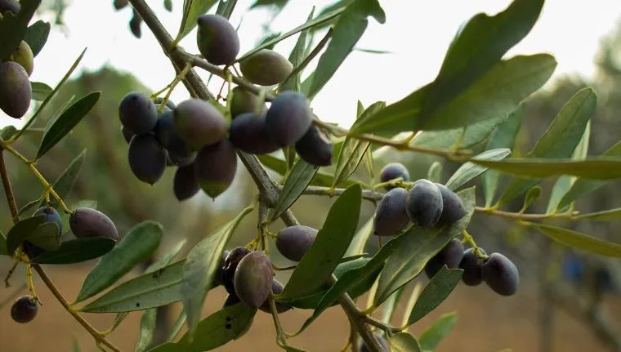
Q1. how long is the thing, the sunlit leaf at (556,139)
I need it in centimetres.
A1. 6.6

Q2. how long is the thing, the unripe olive at (265,68)
I need it in centimetres.
A2. 2.0

Q3. how long is the thing, the green leaf at (469,101)
I need it in centimetres.
A3. 6.8

Q4. What would you say the width of the sunlit leaf at (556,139) is, in centimetres?
A4. 1.5

Q5. When you look at this picture and think about how far things are from the camera, which would you say is nearer, the sunlit leaf at (556,139) or the olive cluster at (210,127)?
A5. olive cluster

Q6. For a two-finger grasp, how wide is the unripe olive at (265,68), in centimetres?
A6. 1.3

